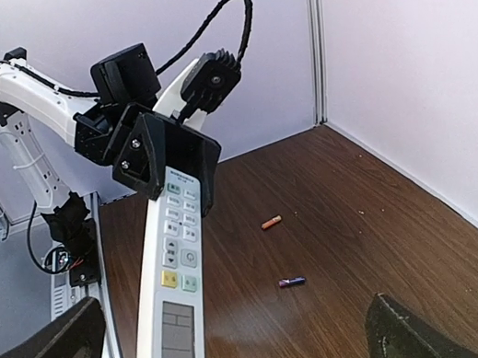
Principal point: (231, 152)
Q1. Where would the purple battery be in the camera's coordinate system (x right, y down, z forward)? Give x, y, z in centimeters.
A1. [11.2, 21.9, 49.5]

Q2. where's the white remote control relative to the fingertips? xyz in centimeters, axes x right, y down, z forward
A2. [-3.5, 4.8, 5.7]

